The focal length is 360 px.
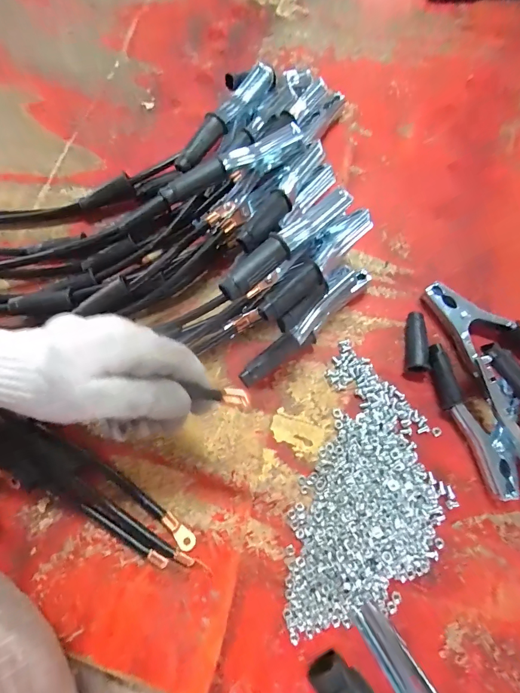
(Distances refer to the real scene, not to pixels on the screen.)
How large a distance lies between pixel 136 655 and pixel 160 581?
0.053m

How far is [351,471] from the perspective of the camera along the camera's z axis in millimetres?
329

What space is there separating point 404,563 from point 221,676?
0.176 meters

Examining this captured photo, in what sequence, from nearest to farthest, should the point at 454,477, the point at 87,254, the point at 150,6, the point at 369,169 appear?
the point at 454,477 < the point at 87,254 < the point at 369,169 < the point at 150,6

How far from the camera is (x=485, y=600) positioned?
1.014ft

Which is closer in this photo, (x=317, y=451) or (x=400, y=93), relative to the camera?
(x=317, y=451)

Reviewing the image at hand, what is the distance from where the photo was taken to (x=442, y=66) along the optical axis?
504mm

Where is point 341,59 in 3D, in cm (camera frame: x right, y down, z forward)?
(11.3, -39.8, 50.3)

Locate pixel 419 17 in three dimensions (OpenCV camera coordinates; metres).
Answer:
(0.236, -0.486, 0.535)

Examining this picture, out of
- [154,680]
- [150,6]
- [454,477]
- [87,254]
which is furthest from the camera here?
[150,6]

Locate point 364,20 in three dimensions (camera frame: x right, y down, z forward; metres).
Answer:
(0.152, -0.475, 0.528)

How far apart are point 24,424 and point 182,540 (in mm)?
181

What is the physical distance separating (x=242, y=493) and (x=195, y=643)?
120 mm

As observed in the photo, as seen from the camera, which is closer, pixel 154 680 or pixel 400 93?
pixel 154 680

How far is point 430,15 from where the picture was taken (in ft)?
1.757

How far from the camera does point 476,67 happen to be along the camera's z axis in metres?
0.499

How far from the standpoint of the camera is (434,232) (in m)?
0.421

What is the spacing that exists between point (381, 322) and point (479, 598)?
0.259 metres

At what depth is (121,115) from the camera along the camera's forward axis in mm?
481

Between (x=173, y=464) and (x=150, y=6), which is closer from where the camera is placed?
(x=173, y=464)

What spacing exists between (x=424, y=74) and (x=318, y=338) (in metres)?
0.417

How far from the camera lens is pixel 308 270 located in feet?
0.984

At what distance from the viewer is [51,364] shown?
0.688 feet
